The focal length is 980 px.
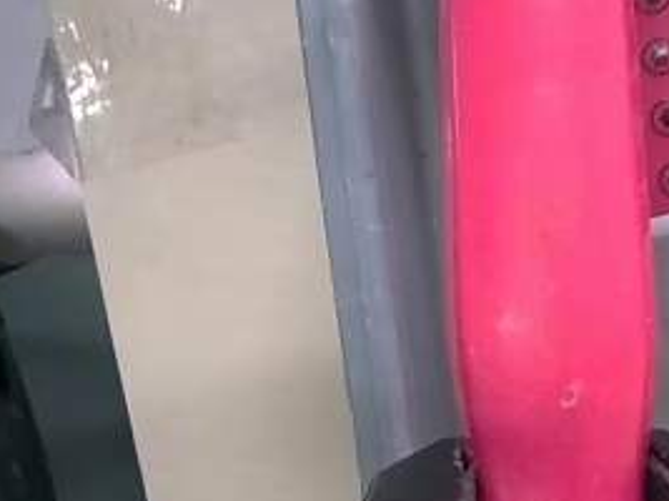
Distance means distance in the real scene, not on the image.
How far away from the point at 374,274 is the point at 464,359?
39 mm

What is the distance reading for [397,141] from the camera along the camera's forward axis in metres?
0.132

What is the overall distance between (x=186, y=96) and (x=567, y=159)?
3.49 inches

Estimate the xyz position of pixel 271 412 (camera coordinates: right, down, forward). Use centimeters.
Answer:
(-0.9, 2.5, 15.4)

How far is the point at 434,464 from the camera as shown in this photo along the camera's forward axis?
8.6 cm

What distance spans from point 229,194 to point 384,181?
39 millimetres

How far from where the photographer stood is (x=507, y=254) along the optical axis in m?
0.089

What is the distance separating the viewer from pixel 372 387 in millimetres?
126

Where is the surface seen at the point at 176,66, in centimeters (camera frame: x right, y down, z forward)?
(-2.4, -2.9, 16.6)

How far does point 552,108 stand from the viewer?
0.091 m

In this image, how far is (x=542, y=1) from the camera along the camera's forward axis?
3.69 inches

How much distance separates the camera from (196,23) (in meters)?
0.165

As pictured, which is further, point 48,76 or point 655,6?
point 48,76

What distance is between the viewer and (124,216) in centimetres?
16.8

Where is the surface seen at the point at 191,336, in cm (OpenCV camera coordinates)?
(-2.2, 1.4, 16.1)

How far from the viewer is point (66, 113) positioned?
6.84 inches

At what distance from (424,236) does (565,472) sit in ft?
0.182
